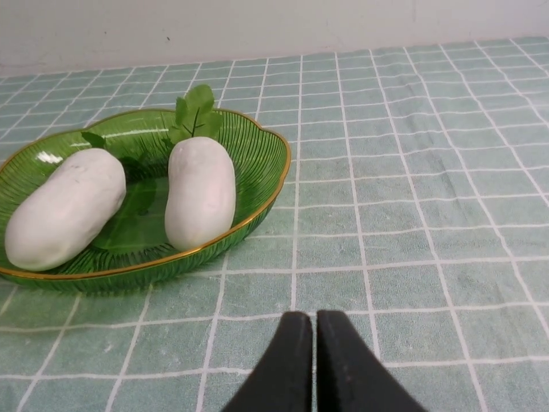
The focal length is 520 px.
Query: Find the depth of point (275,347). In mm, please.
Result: Around 96 mm.
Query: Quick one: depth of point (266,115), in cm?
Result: Around 58.6 cm.
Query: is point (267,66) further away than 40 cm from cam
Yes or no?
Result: Yes.
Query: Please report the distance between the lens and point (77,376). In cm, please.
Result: Around 29.9 cm.
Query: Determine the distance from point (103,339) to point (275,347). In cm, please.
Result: Around 25.3 cm.
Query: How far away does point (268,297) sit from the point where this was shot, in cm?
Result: Around 33.5 cm.
